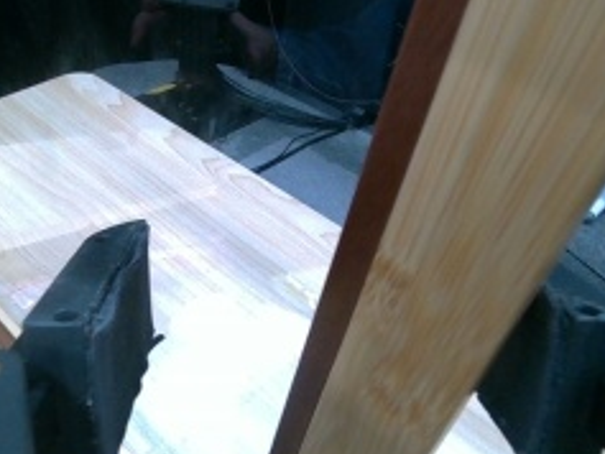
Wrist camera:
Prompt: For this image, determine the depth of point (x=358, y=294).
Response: Roughly 7.7cm from the viewpoint.

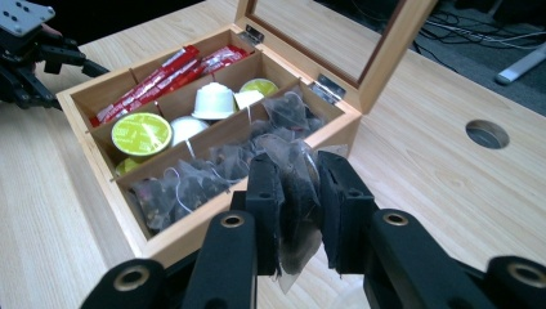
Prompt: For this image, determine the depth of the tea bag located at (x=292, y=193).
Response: Roughly 9.7cm from the viewpoint.

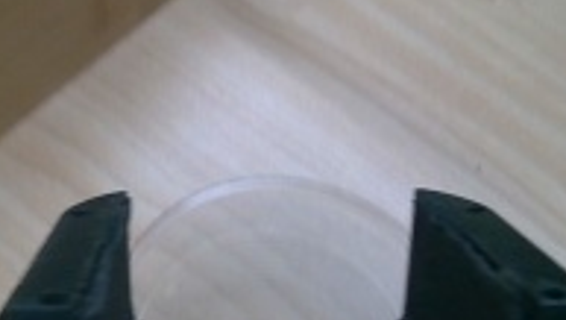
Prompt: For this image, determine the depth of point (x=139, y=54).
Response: Roughly 26.0cm from the viewpoint.

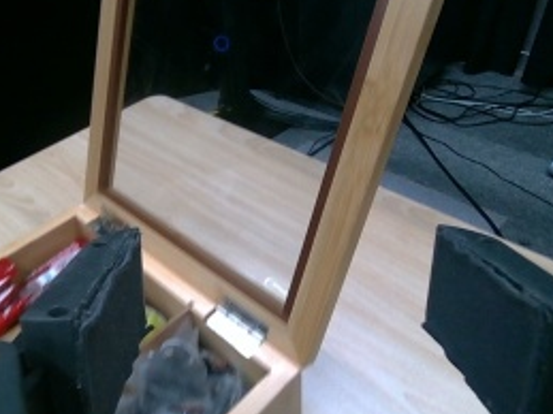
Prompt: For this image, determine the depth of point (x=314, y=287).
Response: Roughly 23.9cm from the viewpoint.

